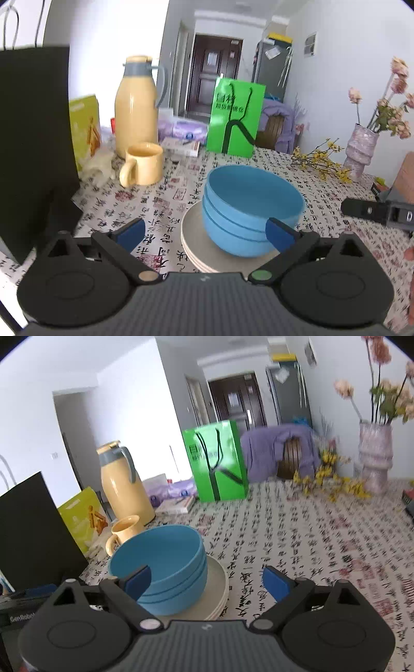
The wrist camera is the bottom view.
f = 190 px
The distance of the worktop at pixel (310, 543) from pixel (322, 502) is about 0.20 meters.
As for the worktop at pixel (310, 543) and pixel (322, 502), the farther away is pixel (322, 502).
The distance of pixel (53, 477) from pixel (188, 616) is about 2.81 meters.
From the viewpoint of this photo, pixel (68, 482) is 2.24 meters away.
